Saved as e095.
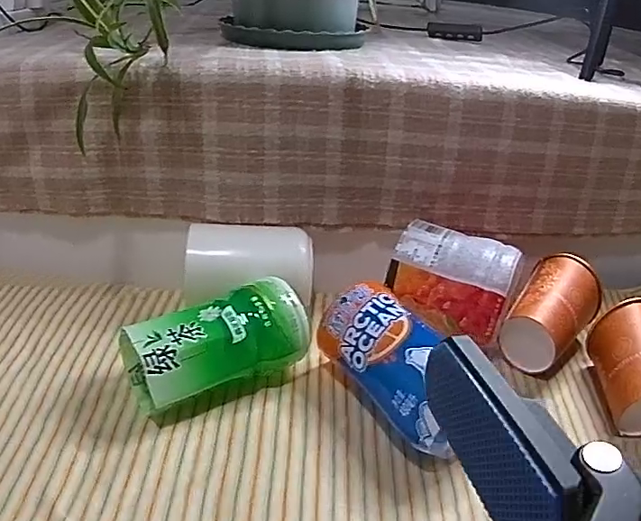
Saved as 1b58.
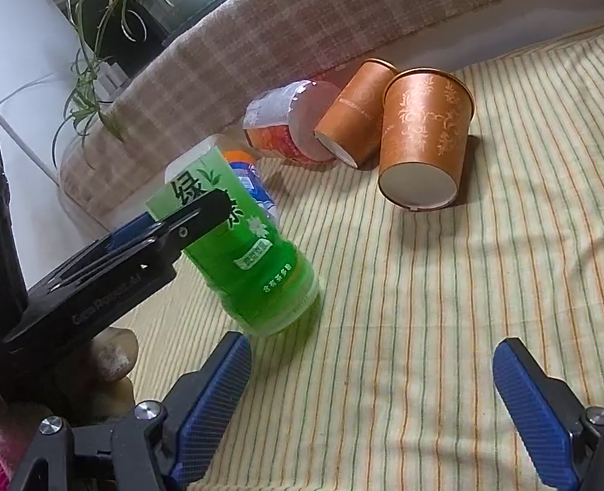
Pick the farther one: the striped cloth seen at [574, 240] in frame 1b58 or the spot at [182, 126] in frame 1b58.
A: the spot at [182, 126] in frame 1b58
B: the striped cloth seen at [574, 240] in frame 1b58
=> A
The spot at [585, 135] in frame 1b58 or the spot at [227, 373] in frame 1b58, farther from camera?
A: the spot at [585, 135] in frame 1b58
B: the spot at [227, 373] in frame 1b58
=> A
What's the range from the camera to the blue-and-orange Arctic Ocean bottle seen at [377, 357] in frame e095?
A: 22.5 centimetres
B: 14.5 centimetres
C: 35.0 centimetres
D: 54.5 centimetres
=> C
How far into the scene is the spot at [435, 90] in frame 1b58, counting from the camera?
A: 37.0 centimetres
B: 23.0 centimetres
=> B
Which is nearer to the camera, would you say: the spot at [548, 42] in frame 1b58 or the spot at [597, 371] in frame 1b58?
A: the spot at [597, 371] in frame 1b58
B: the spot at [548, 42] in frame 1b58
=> A
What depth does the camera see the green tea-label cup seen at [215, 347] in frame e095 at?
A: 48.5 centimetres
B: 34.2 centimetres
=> B
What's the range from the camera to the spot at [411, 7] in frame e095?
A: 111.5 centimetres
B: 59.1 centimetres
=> A
